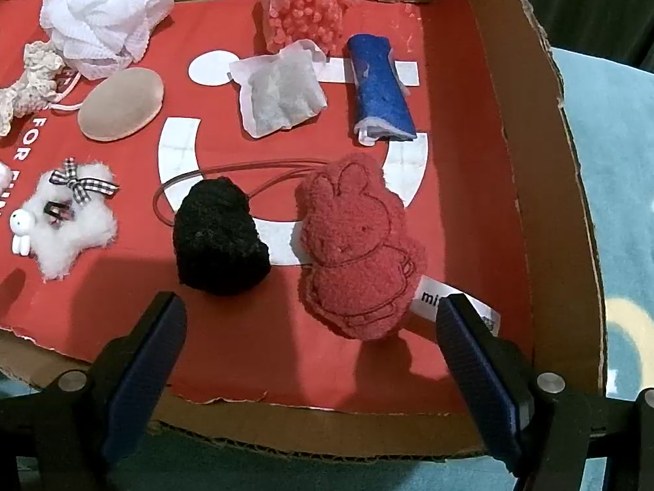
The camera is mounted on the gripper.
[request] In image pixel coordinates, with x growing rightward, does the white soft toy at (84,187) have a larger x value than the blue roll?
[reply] No.
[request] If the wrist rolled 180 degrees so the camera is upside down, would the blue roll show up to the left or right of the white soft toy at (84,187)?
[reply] Left.
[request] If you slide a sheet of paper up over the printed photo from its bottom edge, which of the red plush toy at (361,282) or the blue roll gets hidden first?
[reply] The red plush toy.
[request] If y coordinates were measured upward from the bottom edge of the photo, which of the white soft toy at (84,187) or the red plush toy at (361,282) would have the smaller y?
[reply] The red plush toy.
